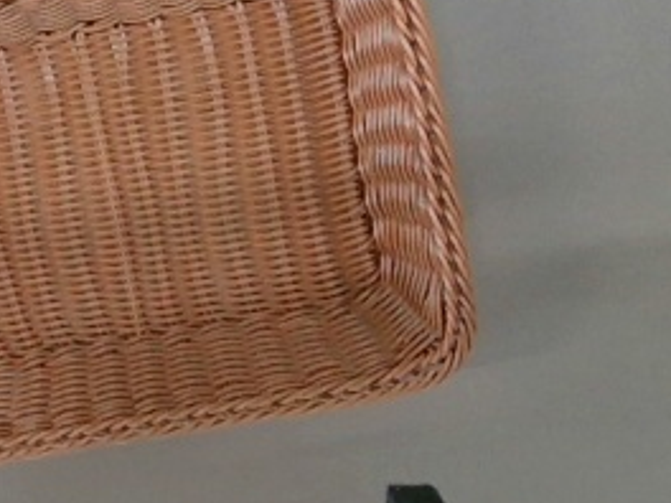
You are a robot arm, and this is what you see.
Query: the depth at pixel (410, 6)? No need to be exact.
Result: Maybe 18 inches.
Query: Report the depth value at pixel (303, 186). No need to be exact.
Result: I'd estimate 21 inches.
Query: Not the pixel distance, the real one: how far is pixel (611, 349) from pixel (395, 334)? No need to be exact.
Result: It comes to 6 inches.
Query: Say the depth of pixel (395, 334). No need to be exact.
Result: The camera is 21 inches from pixel (395, 334).
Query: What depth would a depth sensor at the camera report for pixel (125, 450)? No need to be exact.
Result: The camera is 22 inches from pixel (125, 450).
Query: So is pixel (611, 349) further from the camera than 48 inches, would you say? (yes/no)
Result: no
